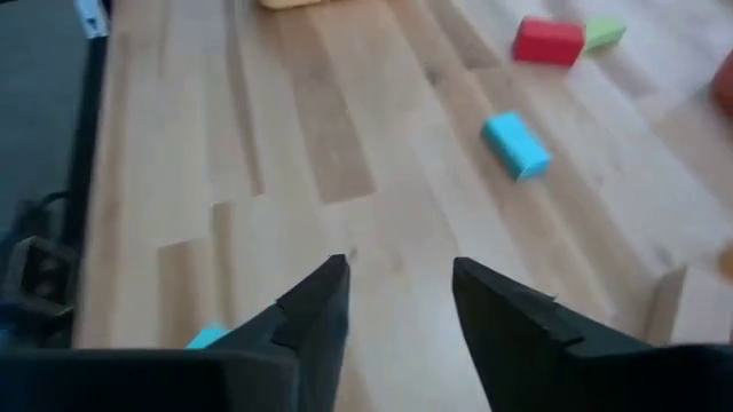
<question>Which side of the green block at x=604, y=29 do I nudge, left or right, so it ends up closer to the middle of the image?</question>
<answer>right</answer>
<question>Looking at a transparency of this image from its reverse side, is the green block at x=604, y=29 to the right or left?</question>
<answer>left</answer>
